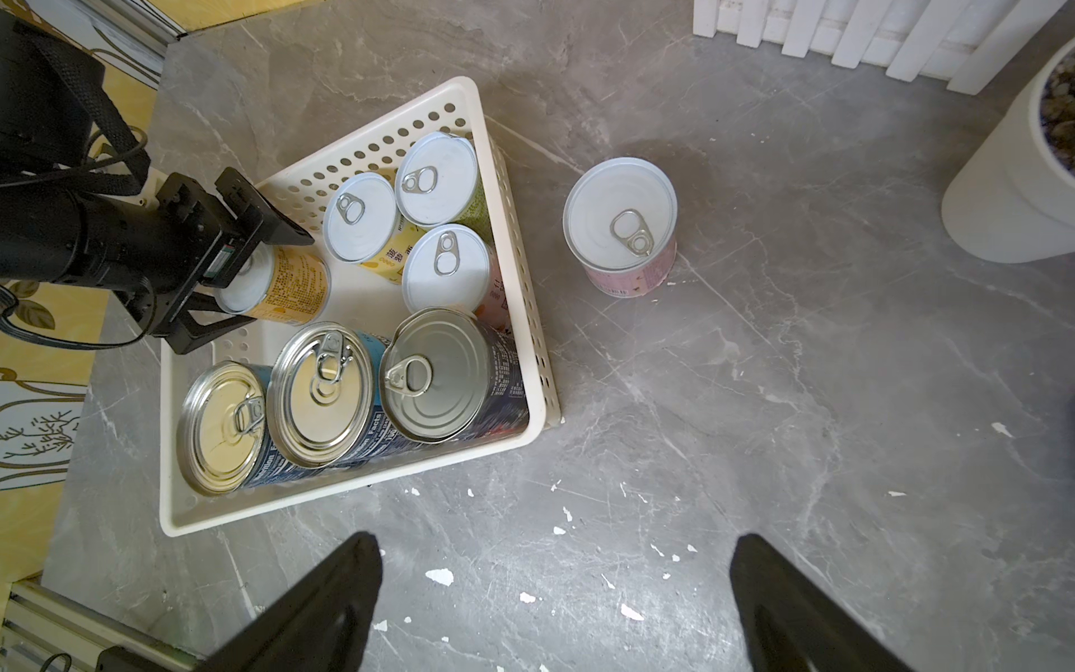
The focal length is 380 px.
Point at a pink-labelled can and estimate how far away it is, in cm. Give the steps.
Pixel: (621, 206)
Edges: (564, 227), (674, 227)
Apparent size = 674 − 564 = 110 px
Real size ≈ 7.2 cm
Depth = focal length × real size ÷ apparent size = 380 × 7.2 ÷ 110 = 24.9 cm
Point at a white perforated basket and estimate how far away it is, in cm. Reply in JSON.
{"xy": [367, 306], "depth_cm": 38.0}
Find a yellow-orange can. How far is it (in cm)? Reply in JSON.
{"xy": [277, 290], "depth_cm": 34.4}
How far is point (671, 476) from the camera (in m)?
0.27
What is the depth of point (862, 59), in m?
0.27
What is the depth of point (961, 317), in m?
0.24
